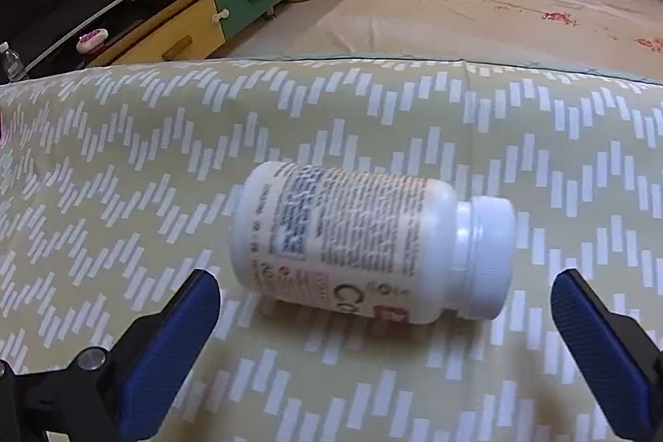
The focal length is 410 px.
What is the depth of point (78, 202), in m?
0.165
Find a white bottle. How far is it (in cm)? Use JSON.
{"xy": [383, 246], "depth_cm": 9.8}
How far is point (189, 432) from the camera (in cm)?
10.0
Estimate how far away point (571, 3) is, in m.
1.482
